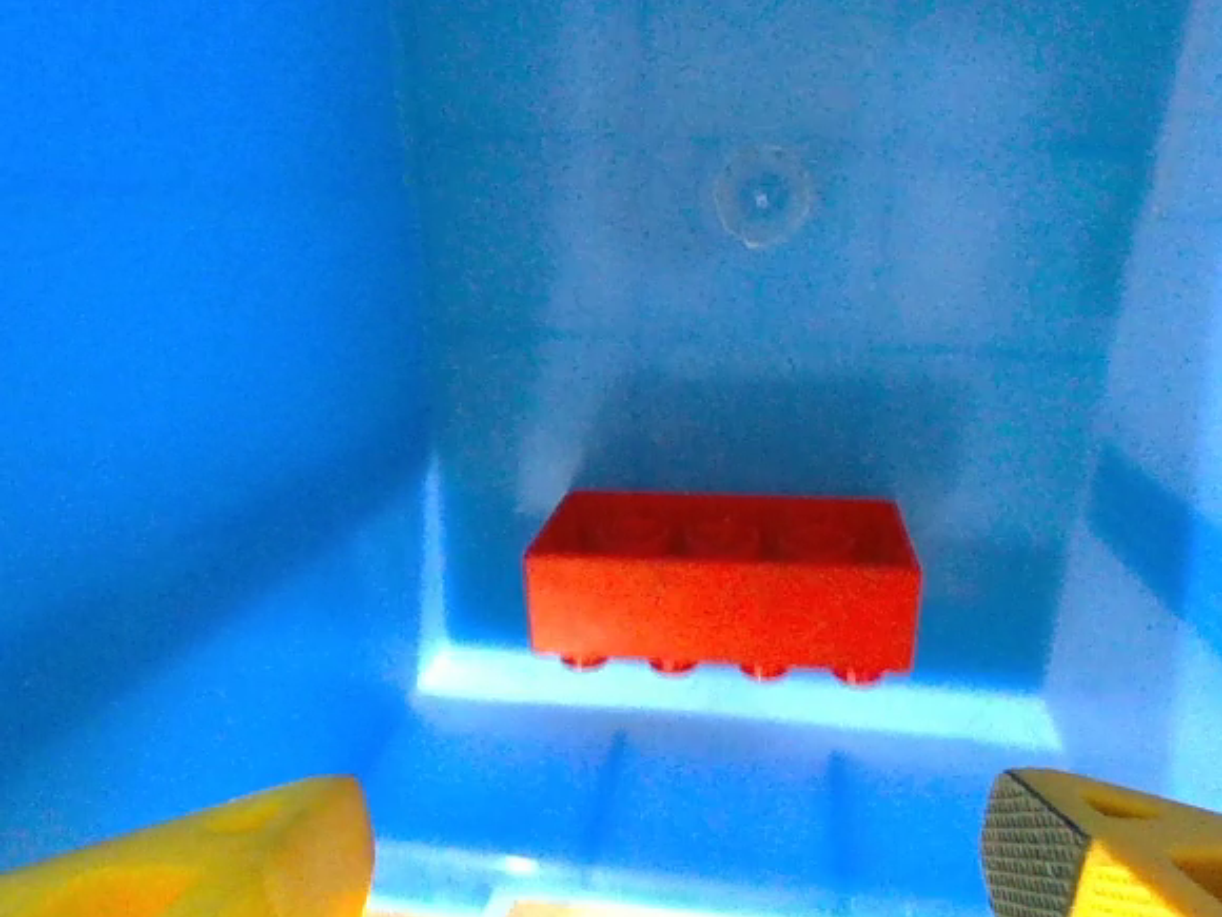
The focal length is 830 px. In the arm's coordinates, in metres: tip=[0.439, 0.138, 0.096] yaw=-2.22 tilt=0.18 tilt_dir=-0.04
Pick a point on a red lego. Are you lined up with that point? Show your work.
Red lego: at (725, 578)
Spot straight below the gripper: (704, 635)
Error right in the image ≈ 0.004 m
Error up in the image ≈ 0.010 m
Image right, in the arm's axes = (cos(yaw), sin(yaw)) = (cos(-2.22), sin(-2.22)) = (-0.605, -0.797)
Image up, in the arm's axes = (-sin(yaw), cos(yaw)) = (0.797, -0.605)
Move = error right × image right + error up × image up = 0.004 × (-0.605, -0.797) + 0.010 × (0.797, -0.605) = (0.006, -0.009) m
Goal = tip + move = (0.439, 0.138) + (0.006, -0.009) = (0.445, 0.129) m
Length of the move = √(0.006² + (-0.009)²) = 0.011 m
Lined up (within 0.02 m)? 0.011 < 0.02, so yes
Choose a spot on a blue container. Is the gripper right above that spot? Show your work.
Blue container: at (211, 420)
Spot straight below the gripper: (704, 635)
Error right in the image ≈ -0.060 m
Error up in the image ≈ 0.041 m
Image right, in the arm's axes = (cos(yaw), sin(yaw)) = (cos(-2.22), sin(-2.22)) = (-0.605, -0.797)
Image up, in the arm's axes = (-sin(yaw), cos(yaw)) = (0.797, -0.605)
Move = error right × image right + error up × image up = -0.060 × (-0.605, -0.797) + 0.041 × (0.797, -0.605) = (0.069, 0.023) m
Goal = tip + move = (0.439, 0.138) + (0.069, 0.023) = (0.508, 0.161) m
Length of the move = √(0.069² + 0.023²) = 0.073 m
Lined up (within 0.02 m)? 0.073 ≥ 0.02, so no
